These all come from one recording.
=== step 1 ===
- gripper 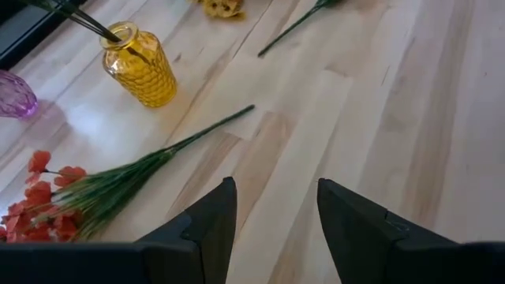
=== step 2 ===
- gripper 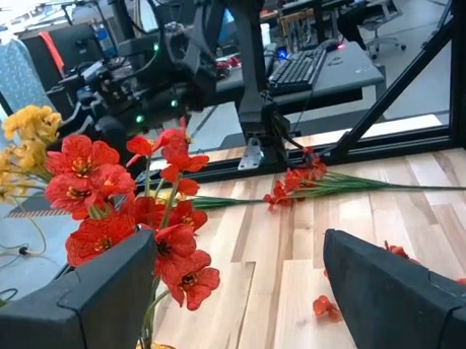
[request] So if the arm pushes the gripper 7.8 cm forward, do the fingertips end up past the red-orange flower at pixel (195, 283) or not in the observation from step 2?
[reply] yes
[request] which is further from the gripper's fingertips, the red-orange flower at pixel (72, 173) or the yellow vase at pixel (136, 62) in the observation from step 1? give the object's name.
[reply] the red-orange flower
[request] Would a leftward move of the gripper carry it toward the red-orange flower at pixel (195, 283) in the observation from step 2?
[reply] yes
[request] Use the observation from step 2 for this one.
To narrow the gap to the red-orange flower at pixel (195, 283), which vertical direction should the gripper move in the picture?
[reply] down
